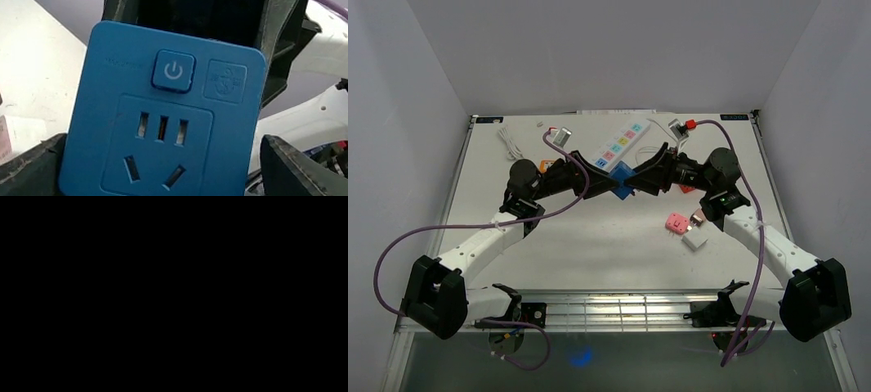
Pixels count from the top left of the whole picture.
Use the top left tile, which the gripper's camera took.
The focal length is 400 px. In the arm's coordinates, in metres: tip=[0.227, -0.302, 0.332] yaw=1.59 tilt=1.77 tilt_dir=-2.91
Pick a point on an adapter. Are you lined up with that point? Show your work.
Adapter: pixel (163, 126)
Spot straight below the gripper: (166, 141)
Offset right in the picture: about -0.013 m
Offset up in the picture: about -0.015 m (measured parallel to the ground, though from here the point appears above the landing spot)
Picture right, in the arm's axes = (cos(yaw), sin(yaw)) = (cos(1.59), sin(1.59)) = (-0.019, 1.000)
Picture up, in the arm's axes = (-sin(yaw), cos(yaw)) = (-1.000, -0.019)
Move = offset right * picture right + offset up * picture up = -0.013 * (-0.019, 1.000) + (-0.015) * (-1.000, -0.019) = (0.015, -0.013) m
New position = tip + move = (0.227, -0.302) + (0.015, -0.013) = (0.242, -0.315) m
Distance to move = sqrt(0.015^2 + (-0.013)^2) = 0.01985 m
Lined up (within 0.02 m)? 0.01985 < 0.02, so yes
